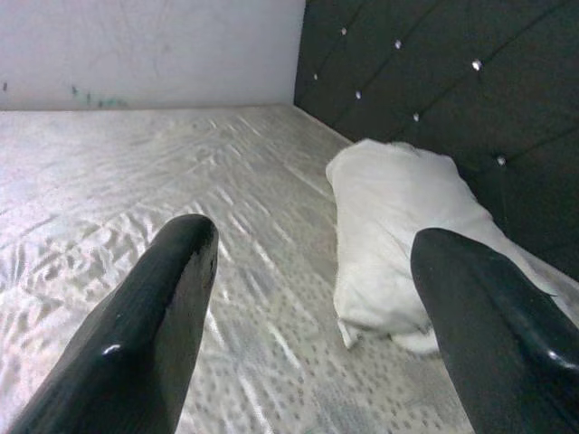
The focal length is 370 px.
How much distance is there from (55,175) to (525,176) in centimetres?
107.7

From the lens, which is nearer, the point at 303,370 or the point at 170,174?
the point at 303,370

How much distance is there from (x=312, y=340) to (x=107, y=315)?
0.530m

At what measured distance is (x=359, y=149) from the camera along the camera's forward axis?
948 millimetres

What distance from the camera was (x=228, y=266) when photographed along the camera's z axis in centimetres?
67.4

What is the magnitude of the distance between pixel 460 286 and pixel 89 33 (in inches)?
54.56

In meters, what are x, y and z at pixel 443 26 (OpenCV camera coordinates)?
(0.386, -0.491, 0.946)

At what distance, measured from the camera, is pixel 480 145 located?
0.918 meters

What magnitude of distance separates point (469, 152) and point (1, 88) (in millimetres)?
1354

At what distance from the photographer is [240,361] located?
513mm

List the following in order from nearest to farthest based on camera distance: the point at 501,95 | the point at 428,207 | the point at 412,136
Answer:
the point at 428,207 → the point at 501,95 → the point at 412,136

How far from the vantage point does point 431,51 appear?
988 mm

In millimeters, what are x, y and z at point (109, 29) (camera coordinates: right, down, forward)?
(-583, -594, 1158)

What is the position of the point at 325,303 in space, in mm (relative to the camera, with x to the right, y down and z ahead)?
(54, 148, 634)

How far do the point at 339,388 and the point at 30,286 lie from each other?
0.494 meters

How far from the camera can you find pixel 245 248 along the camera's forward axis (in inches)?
28.58

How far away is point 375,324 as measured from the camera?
552 mm

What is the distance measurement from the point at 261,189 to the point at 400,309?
0.506m

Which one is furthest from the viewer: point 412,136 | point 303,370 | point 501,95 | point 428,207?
point 412,136

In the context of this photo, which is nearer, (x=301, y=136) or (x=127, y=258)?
(x=127, y=258)

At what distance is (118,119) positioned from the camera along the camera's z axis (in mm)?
1177

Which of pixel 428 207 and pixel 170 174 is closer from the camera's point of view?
pixel 428 207

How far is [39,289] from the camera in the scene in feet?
1.862
